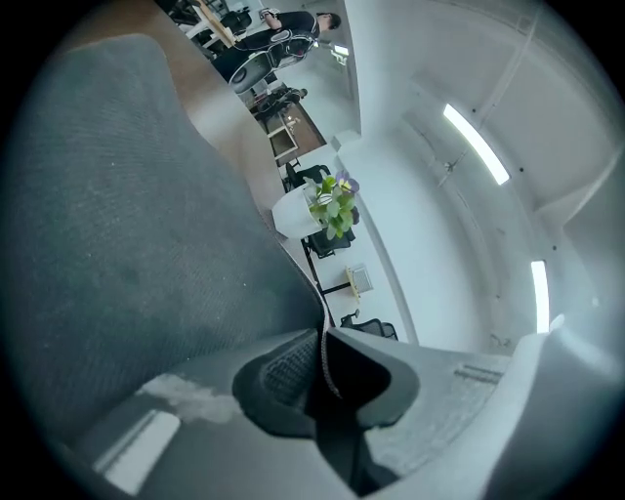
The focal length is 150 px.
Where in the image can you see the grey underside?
[127, 244]

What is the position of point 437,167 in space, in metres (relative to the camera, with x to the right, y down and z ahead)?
(2.184, -1.556, 1.973)

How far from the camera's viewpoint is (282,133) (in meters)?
3.366

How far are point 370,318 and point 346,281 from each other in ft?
2.588

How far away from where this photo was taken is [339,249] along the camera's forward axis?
2.688 metres

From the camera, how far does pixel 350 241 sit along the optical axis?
8.443 ft

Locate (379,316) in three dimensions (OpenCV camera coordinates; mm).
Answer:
(1093, 1097, 2333)

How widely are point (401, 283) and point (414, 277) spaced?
0.793 ft

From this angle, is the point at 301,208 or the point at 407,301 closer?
the point at 301,208

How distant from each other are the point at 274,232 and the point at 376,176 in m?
2.982

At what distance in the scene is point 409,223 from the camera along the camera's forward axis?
229.8 cm

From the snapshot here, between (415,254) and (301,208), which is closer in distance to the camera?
(301,208)

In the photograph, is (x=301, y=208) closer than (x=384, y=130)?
Yes

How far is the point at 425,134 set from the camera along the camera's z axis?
6.327 feet

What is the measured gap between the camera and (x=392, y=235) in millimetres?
2381

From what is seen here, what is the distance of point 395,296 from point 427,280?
60.4 cm

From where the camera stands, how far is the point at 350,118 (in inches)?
109.62

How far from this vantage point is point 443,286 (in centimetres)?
203.0
